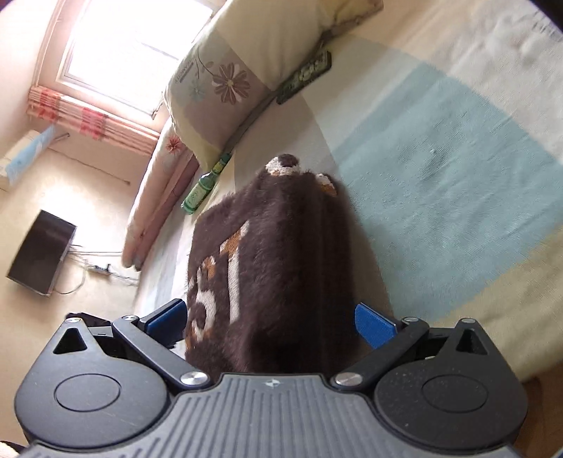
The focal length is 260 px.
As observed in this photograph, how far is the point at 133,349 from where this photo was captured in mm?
69

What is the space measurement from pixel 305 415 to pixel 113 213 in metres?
2.854

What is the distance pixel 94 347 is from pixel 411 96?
319mm

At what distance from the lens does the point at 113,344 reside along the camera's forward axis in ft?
0.250

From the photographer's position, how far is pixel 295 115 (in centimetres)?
45.0

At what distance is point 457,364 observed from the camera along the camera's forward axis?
0.174 ft

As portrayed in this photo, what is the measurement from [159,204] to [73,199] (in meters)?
1.731

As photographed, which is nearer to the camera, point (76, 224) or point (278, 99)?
point (278, 99)

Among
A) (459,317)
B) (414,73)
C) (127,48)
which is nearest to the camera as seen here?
(459,317)

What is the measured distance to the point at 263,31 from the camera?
1.457 feet

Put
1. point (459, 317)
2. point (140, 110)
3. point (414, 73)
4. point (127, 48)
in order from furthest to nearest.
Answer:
point (140, 110)
point (127, 48)
point (414, 73)
point (459, 317)

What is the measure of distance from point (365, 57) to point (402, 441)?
0.452 meters

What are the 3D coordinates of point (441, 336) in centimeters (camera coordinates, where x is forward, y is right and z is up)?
(7.6, 6.1, -3.5)

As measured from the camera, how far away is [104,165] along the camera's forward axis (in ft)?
8.171

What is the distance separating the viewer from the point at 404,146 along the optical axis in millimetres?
216

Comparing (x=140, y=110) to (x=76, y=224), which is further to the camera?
(x=140, y=110)

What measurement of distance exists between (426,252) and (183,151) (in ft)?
3.166

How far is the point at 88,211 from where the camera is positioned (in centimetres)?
213.7

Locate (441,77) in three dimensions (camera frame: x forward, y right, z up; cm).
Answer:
(18.8, 17.4, 16.7)

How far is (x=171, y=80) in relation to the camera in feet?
2.091

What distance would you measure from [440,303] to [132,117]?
3.071 metres

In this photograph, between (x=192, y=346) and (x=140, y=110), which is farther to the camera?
(x=140, y=110)

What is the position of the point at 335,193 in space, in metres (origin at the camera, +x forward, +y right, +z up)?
(0.271, 0.067, 0.049)
